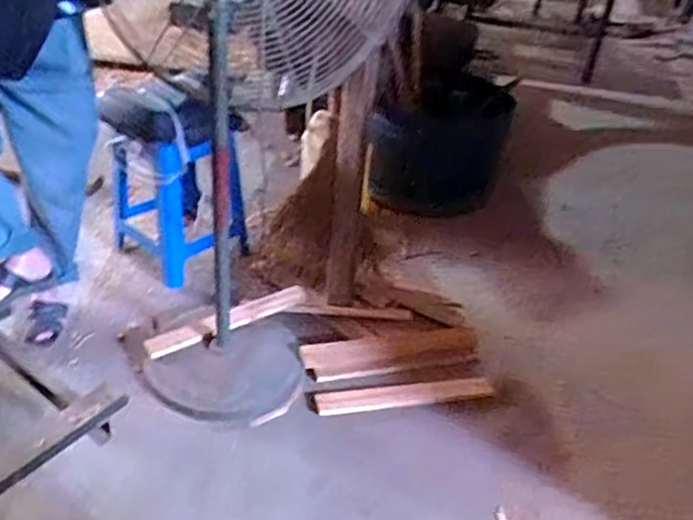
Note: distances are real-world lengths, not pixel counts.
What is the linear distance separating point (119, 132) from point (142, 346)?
0.718 meters

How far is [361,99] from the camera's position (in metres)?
1.962

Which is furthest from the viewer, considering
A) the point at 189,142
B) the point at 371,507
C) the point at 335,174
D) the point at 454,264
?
the point at 454,264

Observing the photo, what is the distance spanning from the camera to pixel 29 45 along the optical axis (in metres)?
1.435

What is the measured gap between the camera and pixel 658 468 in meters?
1.644

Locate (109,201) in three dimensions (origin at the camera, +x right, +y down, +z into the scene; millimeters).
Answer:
(-961, -230, 2549)

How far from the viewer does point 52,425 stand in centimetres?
159.7

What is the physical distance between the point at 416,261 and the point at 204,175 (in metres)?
0.858

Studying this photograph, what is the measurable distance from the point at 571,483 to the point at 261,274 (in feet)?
3.813

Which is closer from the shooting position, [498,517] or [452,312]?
[498,517]

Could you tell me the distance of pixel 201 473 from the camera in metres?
1.507

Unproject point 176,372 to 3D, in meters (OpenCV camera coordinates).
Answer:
(-0.482, 0.320, 1.748)

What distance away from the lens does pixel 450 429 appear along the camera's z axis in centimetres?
174.1

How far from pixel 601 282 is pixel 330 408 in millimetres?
1337

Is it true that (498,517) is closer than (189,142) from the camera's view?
Yes

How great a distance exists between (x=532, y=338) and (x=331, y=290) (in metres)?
0.688

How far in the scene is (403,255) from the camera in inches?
96.86

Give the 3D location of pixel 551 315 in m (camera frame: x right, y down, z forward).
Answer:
(0.723, 0.209, 2.355)

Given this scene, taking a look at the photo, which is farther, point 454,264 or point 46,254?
point 454,264

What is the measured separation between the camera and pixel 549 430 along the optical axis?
5.810ft

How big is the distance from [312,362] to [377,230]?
774 mm

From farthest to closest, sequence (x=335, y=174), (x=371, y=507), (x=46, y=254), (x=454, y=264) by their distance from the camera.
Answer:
(x=454, y=264), (x=335, y=174), (x=46, y=254), (x=371, y=507)

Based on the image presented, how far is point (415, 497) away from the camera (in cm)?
155.4
